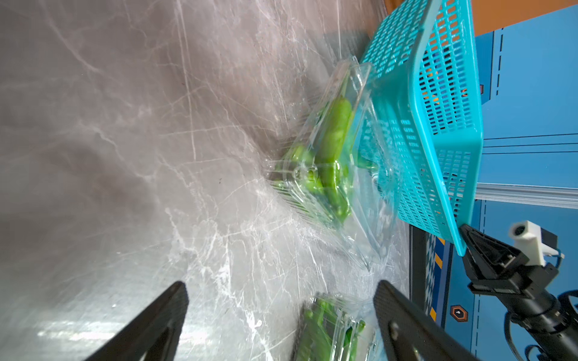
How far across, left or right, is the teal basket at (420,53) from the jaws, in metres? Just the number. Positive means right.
0.132
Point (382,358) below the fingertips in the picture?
yes
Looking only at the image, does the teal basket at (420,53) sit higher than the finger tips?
yes
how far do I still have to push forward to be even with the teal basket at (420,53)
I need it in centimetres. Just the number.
16.2
